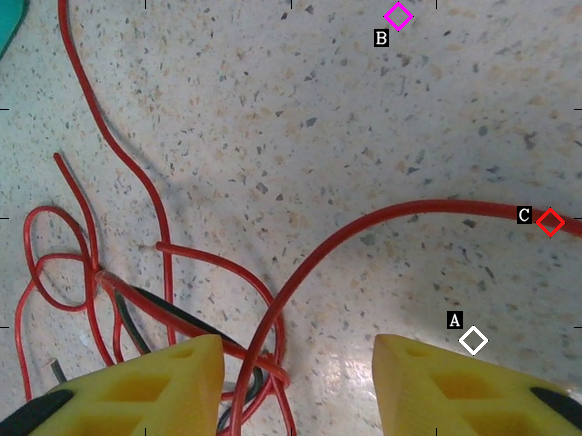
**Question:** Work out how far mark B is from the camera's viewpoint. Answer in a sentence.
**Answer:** The camera's distance to mark B comes out to 8.9 cm.

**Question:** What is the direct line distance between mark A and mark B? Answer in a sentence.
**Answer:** The distance from mark A to mark B is 8.6 cm.

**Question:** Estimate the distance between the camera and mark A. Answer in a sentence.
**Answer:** Mark A sits 9.4 cm from the camera.

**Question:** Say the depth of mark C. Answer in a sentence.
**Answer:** Along the camera's viewing axis, mark C is 7.9 cm out.

